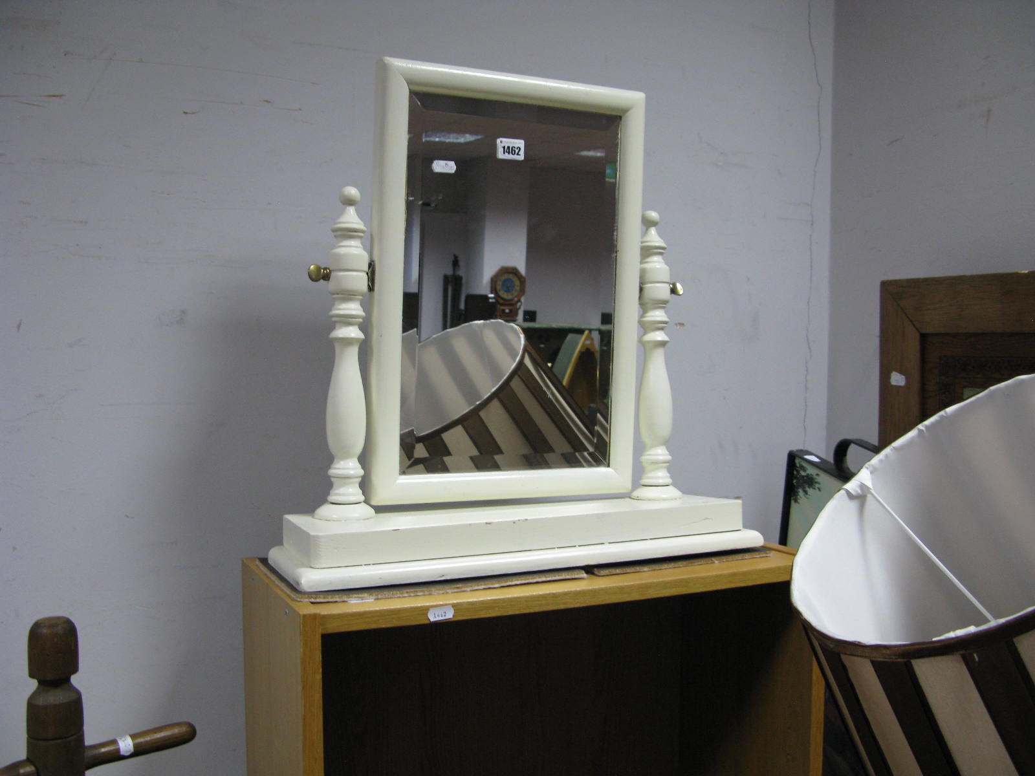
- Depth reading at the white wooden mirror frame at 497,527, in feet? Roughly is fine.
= 5
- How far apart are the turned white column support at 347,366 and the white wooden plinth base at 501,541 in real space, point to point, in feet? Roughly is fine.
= 1
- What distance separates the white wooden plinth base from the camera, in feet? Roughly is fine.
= 5
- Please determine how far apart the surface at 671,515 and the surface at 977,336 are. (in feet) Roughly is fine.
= 2
